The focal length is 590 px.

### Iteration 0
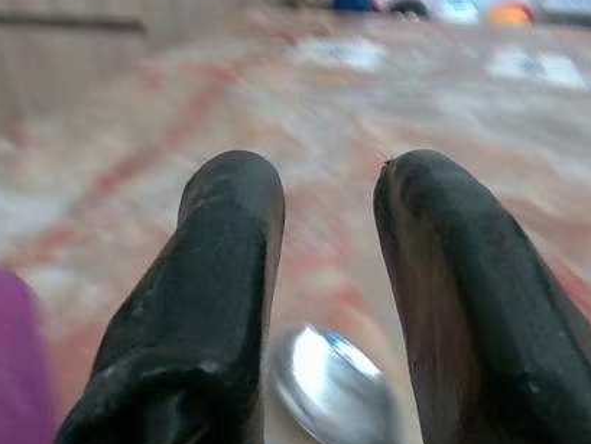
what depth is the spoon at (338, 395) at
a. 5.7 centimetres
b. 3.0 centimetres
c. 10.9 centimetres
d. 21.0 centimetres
d
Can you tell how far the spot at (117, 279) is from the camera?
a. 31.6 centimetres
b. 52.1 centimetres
a
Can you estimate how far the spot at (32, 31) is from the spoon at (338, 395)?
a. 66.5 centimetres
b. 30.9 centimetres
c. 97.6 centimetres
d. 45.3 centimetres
c

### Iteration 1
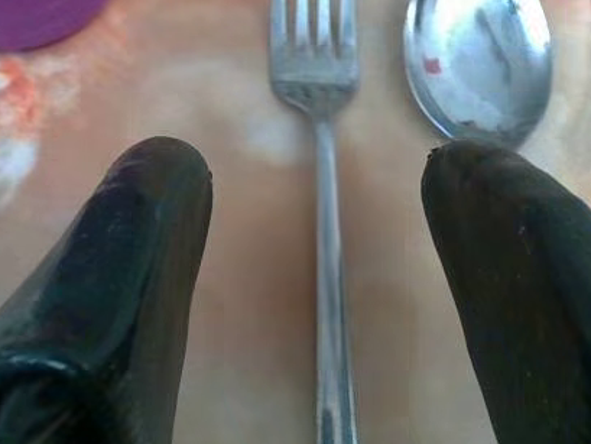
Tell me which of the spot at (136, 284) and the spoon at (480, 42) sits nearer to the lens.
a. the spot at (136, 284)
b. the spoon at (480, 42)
a
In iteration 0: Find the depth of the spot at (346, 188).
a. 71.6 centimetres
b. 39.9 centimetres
b
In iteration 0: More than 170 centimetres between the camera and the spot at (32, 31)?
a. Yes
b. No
b
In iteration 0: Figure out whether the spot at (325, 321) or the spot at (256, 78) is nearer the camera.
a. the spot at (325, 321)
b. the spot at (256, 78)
a
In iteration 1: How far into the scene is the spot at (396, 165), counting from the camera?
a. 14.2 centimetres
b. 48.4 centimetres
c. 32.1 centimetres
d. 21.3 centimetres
a
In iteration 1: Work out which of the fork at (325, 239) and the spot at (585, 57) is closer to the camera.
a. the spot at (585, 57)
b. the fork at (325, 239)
b
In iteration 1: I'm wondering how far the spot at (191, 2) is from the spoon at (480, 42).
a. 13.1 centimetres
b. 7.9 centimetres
b
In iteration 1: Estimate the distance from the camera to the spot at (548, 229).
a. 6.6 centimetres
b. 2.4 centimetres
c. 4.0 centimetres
a
